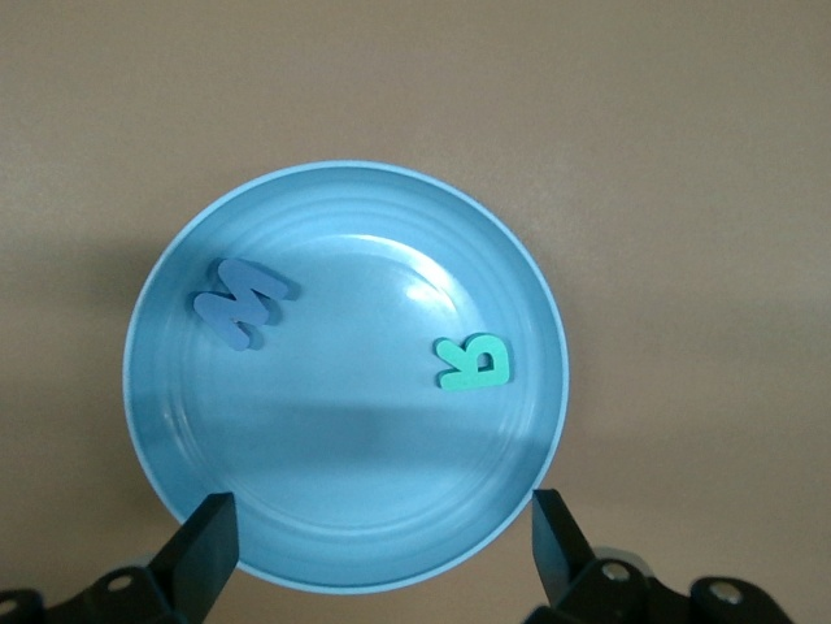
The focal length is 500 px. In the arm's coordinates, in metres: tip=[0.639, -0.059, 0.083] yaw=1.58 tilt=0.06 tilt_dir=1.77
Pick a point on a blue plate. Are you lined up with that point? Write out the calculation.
Blue plate: at (373, 399)
Spot straight below the gripper: (383, 418)
Error right in the picture ≈ -0.005 m
Error up in the picture ≈ 0.009 m
Picture right, in the arm's axes = (cos(yaw), sin(yaw)) = (cos(1.58), sin(1.58)) = (-0.009, 1.000)
Picture up, in the arm's axes = (-sin(yaw), cos(yaw)) = (-1.000, -0.009)
Move = error right * picture right + error up * picture up = -0.005 * (-0.009, 1.000) + 0.009 * (-1.000, -0.009) = (-0.009, -0.005) m
Target = tip + move = (0.639, -0.059) + (-0.009, -0.005) = (0.630, -0.064) m
Length of the move = sqrt((-0.009)^2 + (-0.005)^2) = 0.010 m
Lined up (within 0.02 m)? 0.010 < 0.02, so yes
